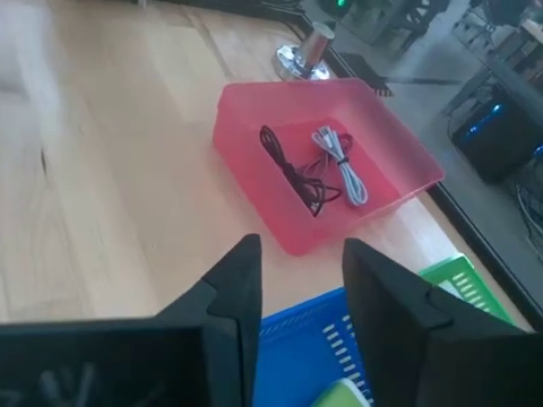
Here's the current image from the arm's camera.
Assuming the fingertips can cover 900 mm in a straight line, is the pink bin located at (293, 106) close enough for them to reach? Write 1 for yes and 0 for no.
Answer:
1
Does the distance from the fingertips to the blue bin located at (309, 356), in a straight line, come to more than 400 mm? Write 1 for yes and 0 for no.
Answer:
0
